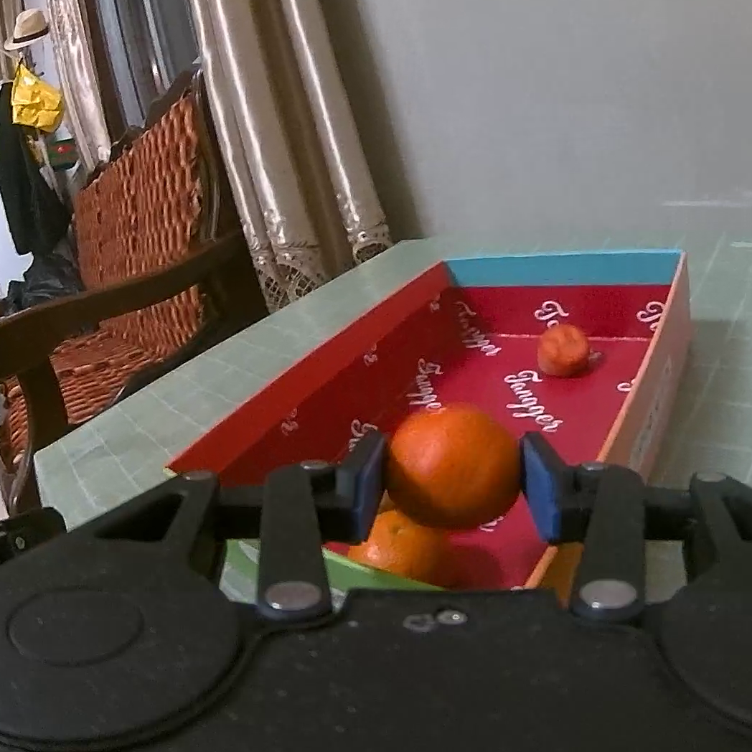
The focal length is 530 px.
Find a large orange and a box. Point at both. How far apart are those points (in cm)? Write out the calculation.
Large orange: pixel (451, 464), depth ≈ 11.7 cm
Box: pixel (456, 335), depth ≈ 36.4 cm
Difference in the image plane ≈ 2.0 cm
Depth difference = 36.4 - 11.7 = 24.7 cm
Distance = √(difference in the image plane² + depth difference²) = √(2.0² + 24.7²) = 24.8 cm
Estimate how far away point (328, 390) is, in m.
0.27
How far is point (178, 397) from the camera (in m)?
0.40
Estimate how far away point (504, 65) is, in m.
0.56
